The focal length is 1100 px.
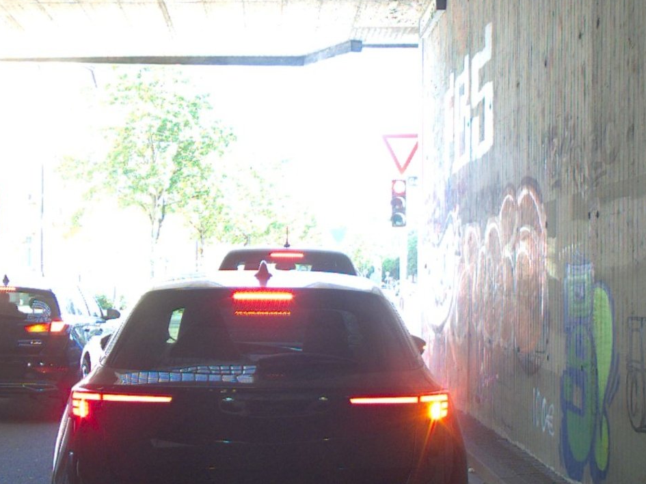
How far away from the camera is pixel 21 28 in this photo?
50.2 ft

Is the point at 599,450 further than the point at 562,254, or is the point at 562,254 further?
the point at 562,254

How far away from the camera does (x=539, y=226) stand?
9113 millimetres

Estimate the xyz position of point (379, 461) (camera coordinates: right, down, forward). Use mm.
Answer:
(220, 812, 4254)

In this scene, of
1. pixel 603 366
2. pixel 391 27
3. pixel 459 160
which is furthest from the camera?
pixel 391 27

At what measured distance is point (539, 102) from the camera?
911cm

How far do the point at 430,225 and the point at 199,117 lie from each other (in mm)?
40462

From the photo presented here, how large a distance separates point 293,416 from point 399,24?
1188 cm

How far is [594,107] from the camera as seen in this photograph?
7621mm

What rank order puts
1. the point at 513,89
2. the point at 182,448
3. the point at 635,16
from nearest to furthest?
the point at 182,448 < the point at 635,16 < the point at 513,89

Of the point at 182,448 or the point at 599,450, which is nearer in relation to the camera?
the point at 182,448

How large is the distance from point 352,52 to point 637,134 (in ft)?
33.7

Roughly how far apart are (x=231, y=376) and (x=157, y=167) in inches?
1976

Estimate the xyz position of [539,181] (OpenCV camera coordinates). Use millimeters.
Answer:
(1776, -471, 9080)

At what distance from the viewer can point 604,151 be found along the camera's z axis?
7317mm

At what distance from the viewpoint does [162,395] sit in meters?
4.29

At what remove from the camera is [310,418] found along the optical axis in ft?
14.0

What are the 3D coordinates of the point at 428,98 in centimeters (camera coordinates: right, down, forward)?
(147, -190, 1546)

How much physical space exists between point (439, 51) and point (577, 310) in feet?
23.4

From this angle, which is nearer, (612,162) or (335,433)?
(335,433)

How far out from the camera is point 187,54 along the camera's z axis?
1727 centimetres

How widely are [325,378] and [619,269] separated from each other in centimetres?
329

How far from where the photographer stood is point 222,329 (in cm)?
470
